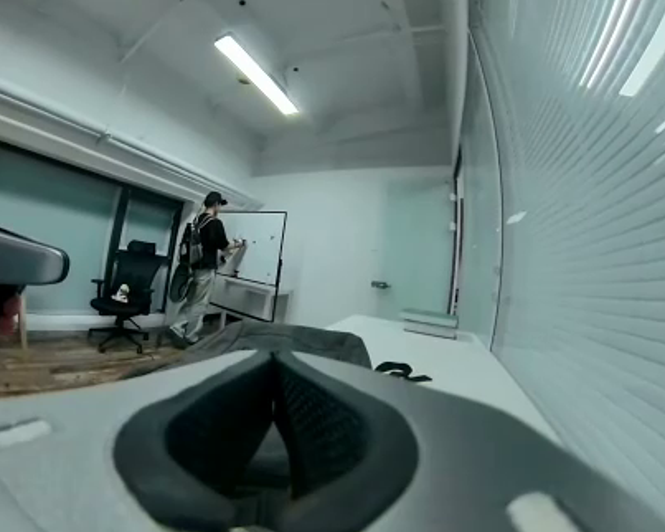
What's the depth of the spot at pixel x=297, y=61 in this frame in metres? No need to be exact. About 2.4m.
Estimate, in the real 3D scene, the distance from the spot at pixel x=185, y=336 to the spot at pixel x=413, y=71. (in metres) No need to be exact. About 4.3m.
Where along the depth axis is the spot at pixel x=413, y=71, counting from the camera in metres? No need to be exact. About 2.5m.
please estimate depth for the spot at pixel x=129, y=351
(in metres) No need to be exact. About 1.9m.
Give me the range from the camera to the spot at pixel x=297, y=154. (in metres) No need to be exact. About 3.8m.
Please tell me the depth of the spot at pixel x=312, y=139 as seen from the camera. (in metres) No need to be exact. About 3.7m.
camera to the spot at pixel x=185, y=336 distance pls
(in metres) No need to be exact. About 2.7m.
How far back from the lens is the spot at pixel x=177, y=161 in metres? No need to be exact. About 2.4m.
